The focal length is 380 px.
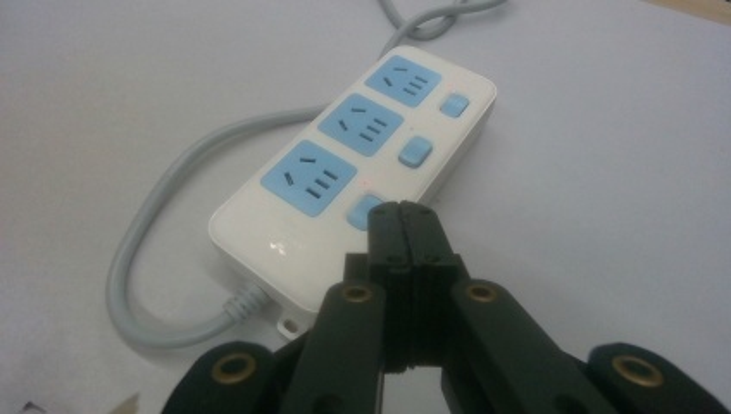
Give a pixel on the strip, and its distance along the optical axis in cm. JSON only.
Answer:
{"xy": [345, 188], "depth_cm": 17.3}

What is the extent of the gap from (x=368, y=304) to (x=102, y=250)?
0.18 meters

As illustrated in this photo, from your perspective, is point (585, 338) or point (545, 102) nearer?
point (585, 338)

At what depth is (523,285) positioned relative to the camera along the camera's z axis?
0.600 feet

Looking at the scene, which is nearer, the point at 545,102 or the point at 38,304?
the point at 38,304

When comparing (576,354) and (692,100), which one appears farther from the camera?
(692,100)

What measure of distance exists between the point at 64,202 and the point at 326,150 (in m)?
0.14

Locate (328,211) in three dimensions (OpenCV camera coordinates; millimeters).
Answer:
(-16, 2, 166)

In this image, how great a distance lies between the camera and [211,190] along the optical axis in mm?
206

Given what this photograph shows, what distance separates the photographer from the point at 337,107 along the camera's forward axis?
199 millimetres

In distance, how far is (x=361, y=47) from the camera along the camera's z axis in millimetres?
273

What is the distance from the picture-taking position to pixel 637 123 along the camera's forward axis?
0.24 metres

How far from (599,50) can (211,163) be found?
0.942ft

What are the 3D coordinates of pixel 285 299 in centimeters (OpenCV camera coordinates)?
(-3.2, 3.7, 14.9)

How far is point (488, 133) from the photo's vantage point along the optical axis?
0.23 m

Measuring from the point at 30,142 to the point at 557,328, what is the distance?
0.30 meters

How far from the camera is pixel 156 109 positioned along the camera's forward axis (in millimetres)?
235

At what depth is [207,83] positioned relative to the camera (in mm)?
249
